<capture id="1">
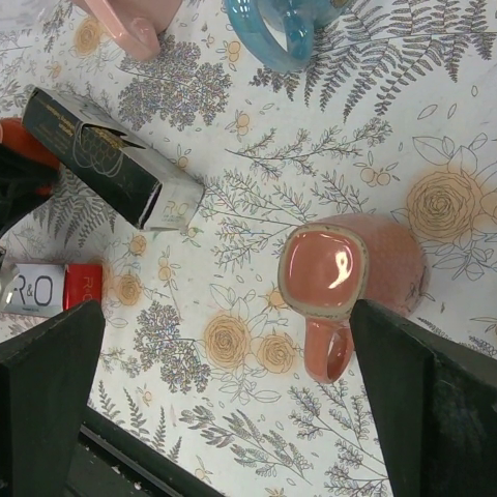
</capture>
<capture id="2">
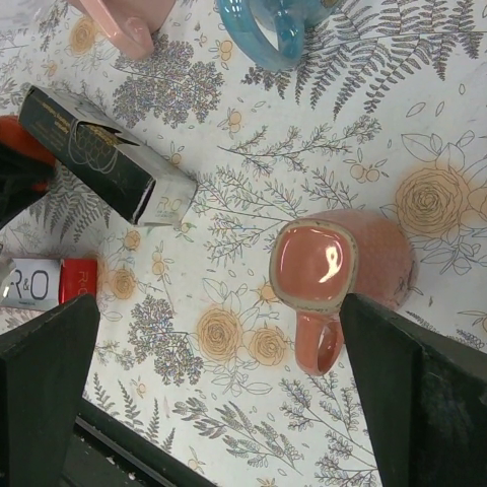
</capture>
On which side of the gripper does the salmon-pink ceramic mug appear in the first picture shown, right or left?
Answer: Right
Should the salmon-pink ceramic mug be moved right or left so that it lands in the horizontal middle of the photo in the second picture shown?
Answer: Left
